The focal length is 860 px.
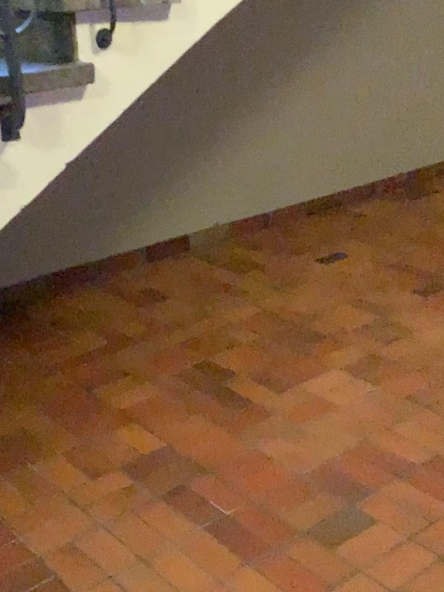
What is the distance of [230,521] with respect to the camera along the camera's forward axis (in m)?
2.49

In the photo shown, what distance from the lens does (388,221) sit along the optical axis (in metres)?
5.00

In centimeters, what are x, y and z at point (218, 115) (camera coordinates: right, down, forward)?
(-2, -98, 466)

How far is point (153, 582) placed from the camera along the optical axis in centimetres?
226

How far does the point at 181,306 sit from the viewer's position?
12.9 ft

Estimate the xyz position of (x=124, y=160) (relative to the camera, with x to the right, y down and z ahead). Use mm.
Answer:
(-492, -687, 4322)

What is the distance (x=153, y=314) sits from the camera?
12.7ft

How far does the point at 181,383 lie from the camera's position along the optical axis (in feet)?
10.7

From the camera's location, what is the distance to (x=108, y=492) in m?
2.63

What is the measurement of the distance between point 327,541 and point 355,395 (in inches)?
32.6

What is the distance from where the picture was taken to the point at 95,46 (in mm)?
2124

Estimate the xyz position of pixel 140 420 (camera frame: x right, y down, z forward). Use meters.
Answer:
(-0.28, 0.43, 3.02)

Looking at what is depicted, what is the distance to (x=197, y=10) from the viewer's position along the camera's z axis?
2279mm
